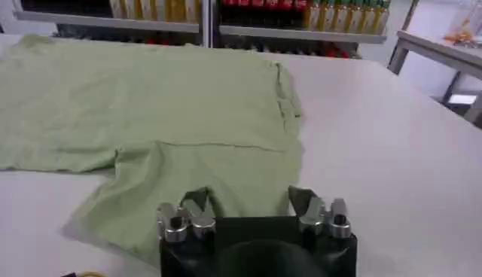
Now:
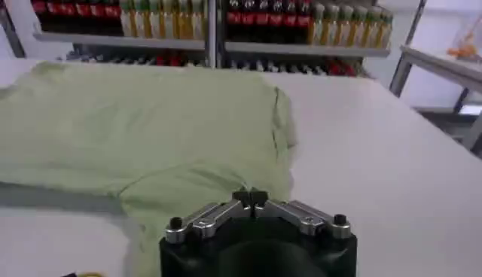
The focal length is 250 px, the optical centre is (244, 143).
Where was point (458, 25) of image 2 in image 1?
[454, 10]
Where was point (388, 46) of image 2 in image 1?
[384, 32]
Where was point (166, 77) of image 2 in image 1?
[160, 54]
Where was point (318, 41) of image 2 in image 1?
[315, 26]
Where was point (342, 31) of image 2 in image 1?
[339, 16]
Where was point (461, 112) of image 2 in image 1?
[451, 101]
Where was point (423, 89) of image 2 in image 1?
[415, 77]
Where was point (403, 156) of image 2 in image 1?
[412, 133]
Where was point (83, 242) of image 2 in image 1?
[79, 216]
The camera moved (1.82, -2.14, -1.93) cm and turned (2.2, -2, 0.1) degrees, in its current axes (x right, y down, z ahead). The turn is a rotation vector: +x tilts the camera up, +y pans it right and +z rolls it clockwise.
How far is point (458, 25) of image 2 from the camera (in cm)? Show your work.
Match in image 1: (454, 10)
Lens distortion: small
Without the rotation = (454, 10) rotated by (-2.2, 2, -0.1) degrees = (465, 18)
Disparity in x = 465 - 458 = 7 px, too small to triangulate
Depth by eye ≈ 184.6 cm
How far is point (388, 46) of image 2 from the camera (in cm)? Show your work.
Match in image 1: (384, 32)
Lens distortion: small
Without the rotation = (384, 32) rotated by (-2.2, 2, -0.1) degrees = (393, 41)
Disparity in x = 393 - 388 = 5 px, too small to triangulate
Depth by eye ≈ 133.1 cm
